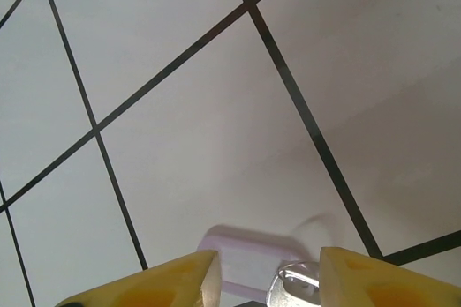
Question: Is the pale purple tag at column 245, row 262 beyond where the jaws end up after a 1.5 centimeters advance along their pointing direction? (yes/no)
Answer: Yes.

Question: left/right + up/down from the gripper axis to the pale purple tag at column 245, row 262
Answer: 0.9 centimeters left, then 2.9 centimeters down.

